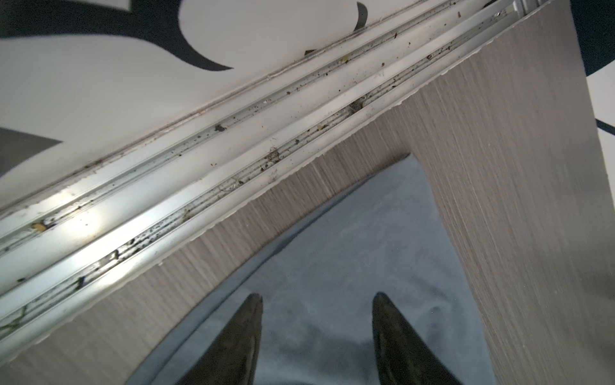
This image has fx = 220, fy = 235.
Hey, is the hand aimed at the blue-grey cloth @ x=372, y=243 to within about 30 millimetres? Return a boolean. False
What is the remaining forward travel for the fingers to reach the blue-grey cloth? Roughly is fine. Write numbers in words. Sixty-five millimetres.
